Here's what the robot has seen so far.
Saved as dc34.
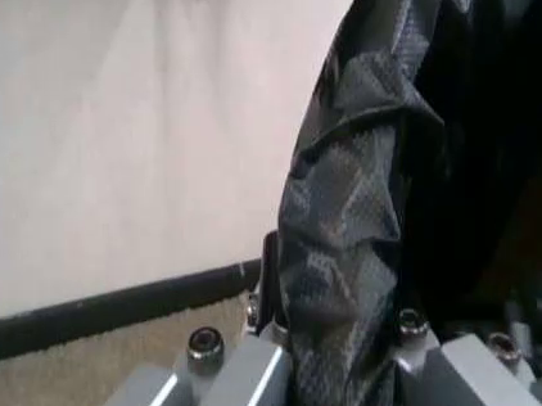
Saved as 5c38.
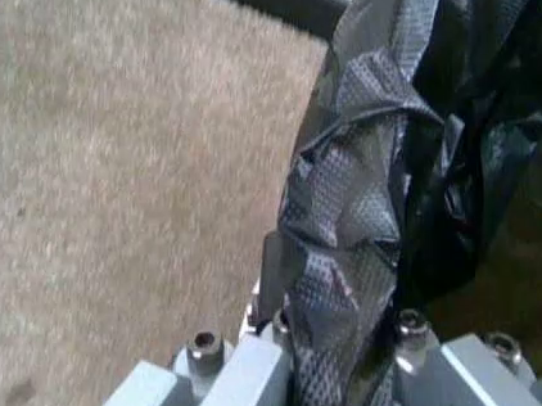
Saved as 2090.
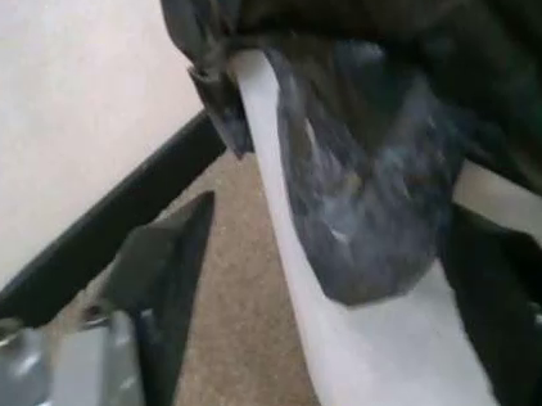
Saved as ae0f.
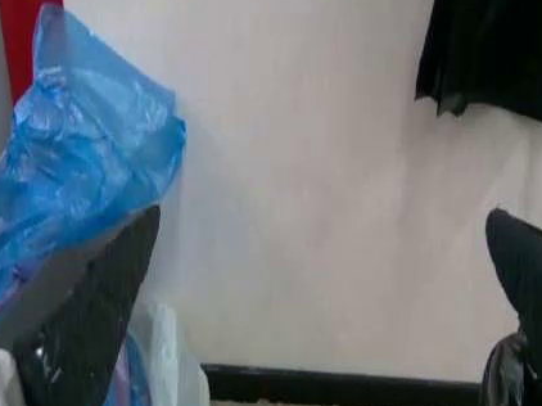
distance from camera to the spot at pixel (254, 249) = 24 inches
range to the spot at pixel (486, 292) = 25 inches
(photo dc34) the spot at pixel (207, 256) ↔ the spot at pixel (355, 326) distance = 22 inches
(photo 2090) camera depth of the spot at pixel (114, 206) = 17 inches
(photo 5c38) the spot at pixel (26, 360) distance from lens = 12 inches
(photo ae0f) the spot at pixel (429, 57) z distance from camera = 18 inches
